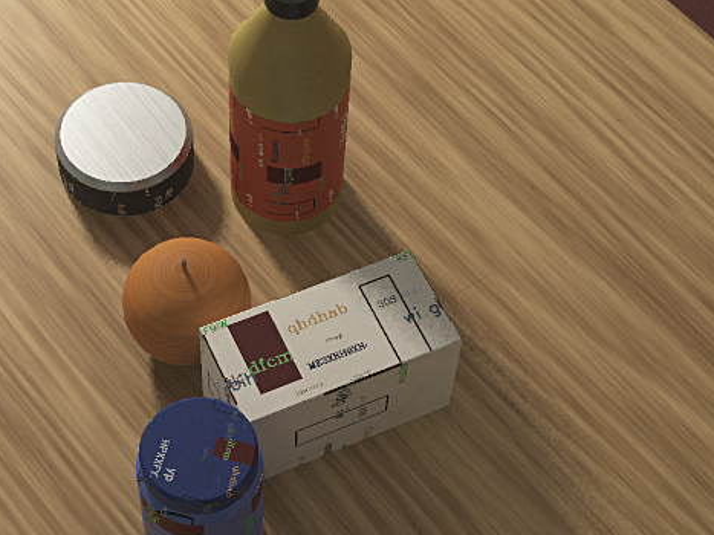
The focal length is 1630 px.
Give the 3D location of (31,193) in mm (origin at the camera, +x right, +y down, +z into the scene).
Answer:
(-203, -46, 1015)

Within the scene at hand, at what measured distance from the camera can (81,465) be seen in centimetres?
91.7

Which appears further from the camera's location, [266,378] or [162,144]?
[162,144]

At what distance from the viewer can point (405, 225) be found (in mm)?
1016

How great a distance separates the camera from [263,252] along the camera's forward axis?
39.37 inches

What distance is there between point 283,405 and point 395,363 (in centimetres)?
6.5

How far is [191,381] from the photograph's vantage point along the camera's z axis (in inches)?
37.39

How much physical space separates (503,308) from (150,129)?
243 mm

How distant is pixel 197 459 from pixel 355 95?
0.35m

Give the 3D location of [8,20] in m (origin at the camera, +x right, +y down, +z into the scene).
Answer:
(-0.234, -0.166, 1.089)

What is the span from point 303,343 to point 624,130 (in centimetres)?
30.5

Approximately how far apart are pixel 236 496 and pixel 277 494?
4.61 inches

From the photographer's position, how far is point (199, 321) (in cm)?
90.5

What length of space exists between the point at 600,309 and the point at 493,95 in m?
0.17

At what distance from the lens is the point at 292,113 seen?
0.91 metres

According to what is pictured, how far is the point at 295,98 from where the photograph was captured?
2.936 ft

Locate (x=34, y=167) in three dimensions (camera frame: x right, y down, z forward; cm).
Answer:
(-20.4, -6.3, 102.5)

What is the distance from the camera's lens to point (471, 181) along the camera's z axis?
1037mm

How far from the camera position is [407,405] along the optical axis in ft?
3.03
